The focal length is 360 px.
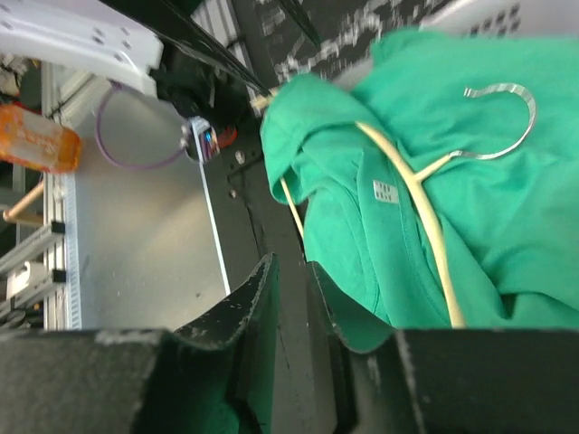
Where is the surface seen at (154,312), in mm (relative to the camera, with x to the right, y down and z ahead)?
(-215, 142, 546)

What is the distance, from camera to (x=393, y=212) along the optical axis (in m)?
0.236

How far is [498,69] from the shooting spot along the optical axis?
0.228 metres

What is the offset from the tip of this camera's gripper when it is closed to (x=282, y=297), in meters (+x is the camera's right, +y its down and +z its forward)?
(-0.011, 0.076, 0.290)

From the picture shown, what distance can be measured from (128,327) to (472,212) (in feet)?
1.788

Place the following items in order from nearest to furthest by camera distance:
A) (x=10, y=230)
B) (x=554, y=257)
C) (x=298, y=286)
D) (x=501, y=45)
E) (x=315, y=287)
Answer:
(x=315, y=287), (x=554, y=257), (x=501, y=45), (x=298, y=286), (x=10, y=230)

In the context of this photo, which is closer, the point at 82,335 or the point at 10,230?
the point at 82,335

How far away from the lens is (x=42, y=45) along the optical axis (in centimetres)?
38.5

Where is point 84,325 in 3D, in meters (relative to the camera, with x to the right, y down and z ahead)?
(-0.374, 0.189, 0.630)

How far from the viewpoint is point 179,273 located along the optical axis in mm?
537

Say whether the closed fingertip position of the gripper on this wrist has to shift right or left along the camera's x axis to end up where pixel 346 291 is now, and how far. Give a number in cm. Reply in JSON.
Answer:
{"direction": "right", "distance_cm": 4.0}

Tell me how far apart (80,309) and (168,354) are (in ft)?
2.400

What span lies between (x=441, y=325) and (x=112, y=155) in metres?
0.690

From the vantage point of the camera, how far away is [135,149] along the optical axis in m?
0.665

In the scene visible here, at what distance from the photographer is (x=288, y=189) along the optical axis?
1.138 ft

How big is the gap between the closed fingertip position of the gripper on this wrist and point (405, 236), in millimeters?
111

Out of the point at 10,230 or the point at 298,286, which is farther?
the point at 10,230

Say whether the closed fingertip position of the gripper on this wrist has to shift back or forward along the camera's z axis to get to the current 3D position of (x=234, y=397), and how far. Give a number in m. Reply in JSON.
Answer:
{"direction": "back", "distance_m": 0.091}

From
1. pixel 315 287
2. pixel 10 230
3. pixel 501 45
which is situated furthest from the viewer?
pixel 10 230

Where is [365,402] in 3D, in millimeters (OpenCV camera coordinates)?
(9, 24, 46)

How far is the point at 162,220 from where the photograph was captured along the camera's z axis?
1.910 feet

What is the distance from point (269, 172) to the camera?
360mm

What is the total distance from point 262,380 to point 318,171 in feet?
0.735

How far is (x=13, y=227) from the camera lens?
81.19 inches

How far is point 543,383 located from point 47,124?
880mm

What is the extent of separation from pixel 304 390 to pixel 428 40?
1.212ft

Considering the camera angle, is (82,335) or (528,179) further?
(528,179)
